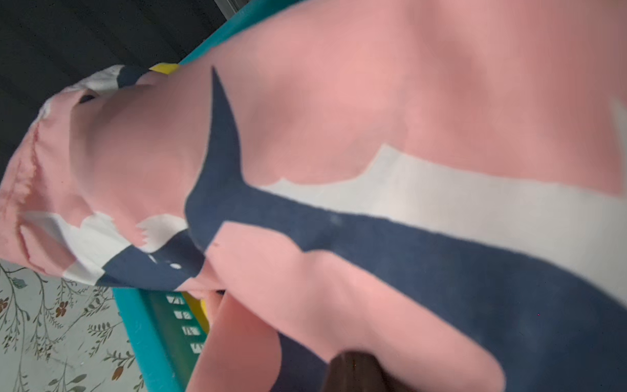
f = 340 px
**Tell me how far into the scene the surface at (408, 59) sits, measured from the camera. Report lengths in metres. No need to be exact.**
0.06 metres

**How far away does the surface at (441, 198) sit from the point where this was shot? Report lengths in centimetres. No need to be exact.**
6 centimetres

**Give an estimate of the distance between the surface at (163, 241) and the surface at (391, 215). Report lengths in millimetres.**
88 millimetres

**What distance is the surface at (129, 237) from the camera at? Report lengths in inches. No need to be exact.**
5 inches

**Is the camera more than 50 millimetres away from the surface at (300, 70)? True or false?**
true

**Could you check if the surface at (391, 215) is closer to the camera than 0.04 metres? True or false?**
false

